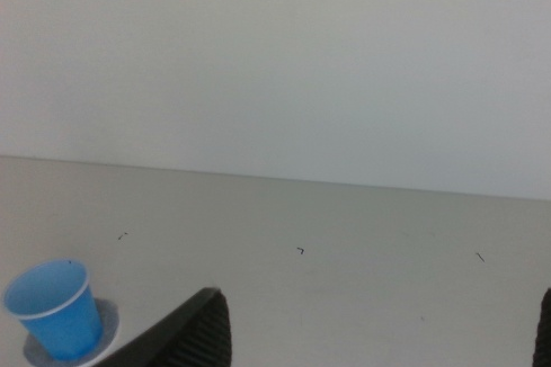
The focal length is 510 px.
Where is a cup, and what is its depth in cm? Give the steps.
Location: (47, 294)
Edges: (28, 270), (97, 341)
Apparent span = √((97 - 28)² + (341 - 270)²) = 99 px
True span ≈ 9.1 cm
Depth = focal length × true span / apparent span = 510 × 9.1 / 99 = 46.9 cm
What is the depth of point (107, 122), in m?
0.710
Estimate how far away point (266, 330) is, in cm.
50.3
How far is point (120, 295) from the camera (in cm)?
54.7
